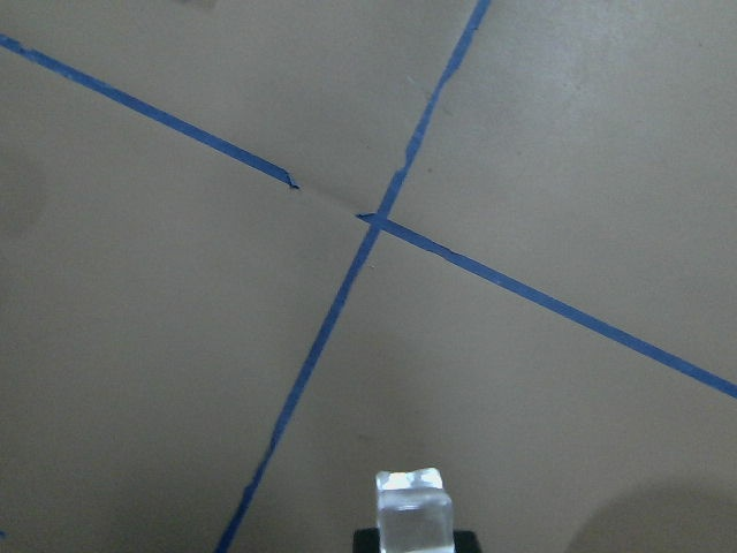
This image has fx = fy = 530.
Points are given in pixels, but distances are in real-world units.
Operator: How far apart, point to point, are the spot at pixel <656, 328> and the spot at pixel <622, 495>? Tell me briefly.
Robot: Estimated: 14.2 cm.
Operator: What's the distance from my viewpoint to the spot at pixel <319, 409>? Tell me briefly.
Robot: Close to 45.3 cm.
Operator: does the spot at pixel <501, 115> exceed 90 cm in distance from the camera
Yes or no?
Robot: No.
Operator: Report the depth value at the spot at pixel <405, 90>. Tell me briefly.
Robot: 44.5 cm from the camera.
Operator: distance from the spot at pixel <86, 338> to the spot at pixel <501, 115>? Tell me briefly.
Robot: That's roughly 40.2 cm.
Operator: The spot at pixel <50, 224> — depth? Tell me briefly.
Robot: Estimated at 46.3 cm.
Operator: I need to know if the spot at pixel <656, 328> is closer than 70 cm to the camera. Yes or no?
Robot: Yes.
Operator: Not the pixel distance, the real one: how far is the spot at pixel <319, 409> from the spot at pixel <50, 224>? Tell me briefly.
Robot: Just about 28.5 cm.
